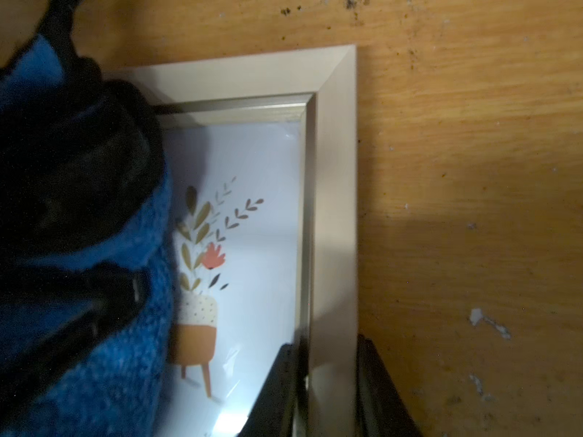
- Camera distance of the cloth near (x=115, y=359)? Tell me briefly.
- 91 millimetres from the camera.
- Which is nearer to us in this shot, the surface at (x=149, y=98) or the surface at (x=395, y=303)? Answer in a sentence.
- The surface at (x=395, y=303) is nearer.
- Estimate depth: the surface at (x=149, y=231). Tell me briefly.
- 98 millimetres or so.
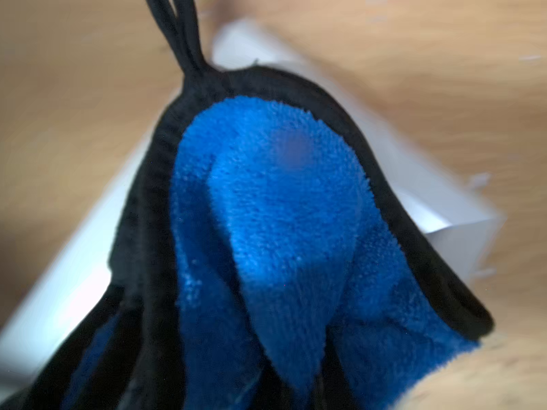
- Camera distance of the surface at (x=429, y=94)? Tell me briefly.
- 119 millimetres from the camera.
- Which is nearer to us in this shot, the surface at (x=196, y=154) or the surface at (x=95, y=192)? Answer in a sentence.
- The surface at (x=196, y=154) is nearer.
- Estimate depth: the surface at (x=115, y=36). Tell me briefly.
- 121 millimetres or so.
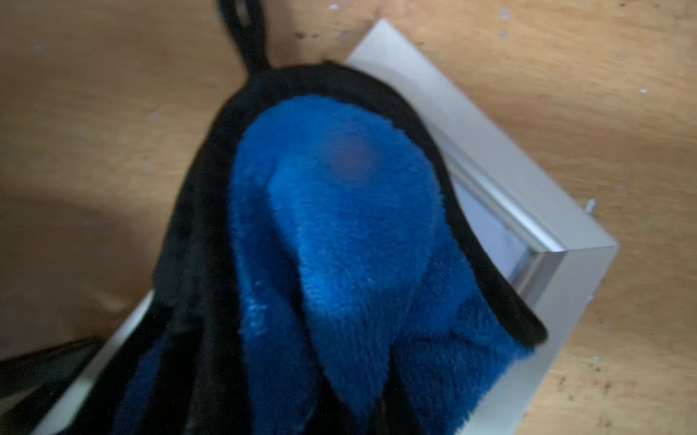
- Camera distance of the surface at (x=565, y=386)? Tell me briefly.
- 124 millimetres from the camera.
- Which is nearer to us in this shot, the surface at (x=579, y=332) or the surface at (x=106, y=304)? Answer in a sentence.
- The surface at (x=106, y=304) is nearer.
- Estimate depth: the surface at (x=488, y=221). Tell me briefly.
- 123 millimetres or so.
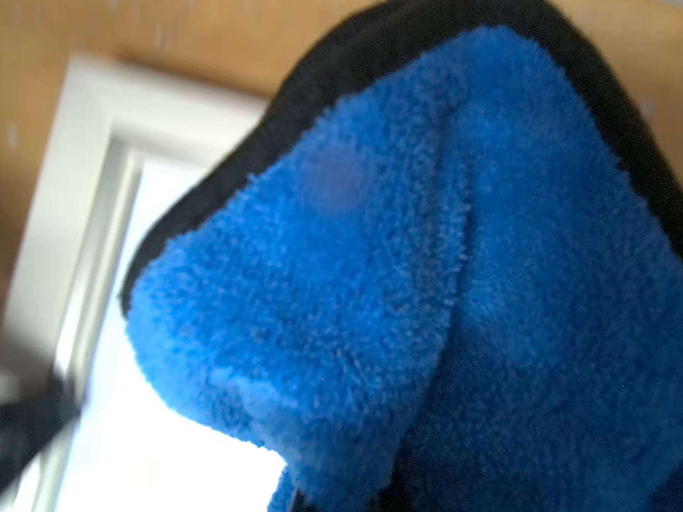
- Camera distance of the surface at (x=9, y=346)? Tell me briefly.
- 113 millimetres from the camera.
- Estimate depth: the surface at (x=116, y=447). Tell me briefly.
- 118 millimetres or so.
